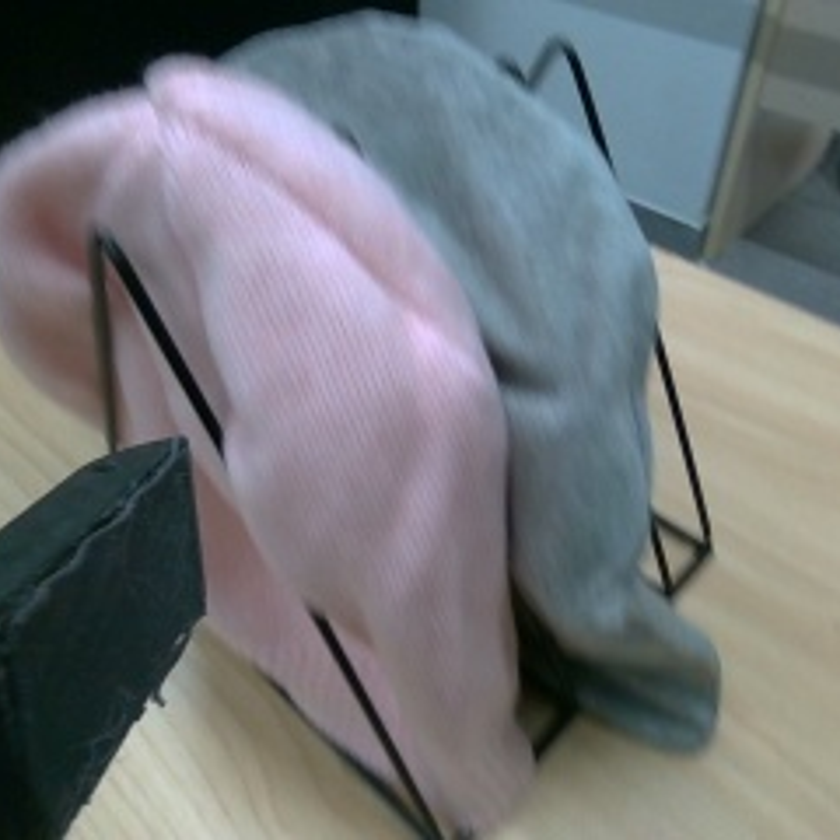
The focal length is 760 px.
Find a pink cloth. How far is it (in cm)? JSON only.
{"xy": [306, 288], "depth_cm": 15.1}
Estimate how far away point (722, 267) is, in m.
1.508
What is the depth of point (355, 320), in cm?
15.3
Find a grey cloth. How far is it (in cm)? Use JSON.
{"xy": [512, 194], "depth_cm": 18.2}
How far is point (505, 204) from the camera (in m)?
0.182
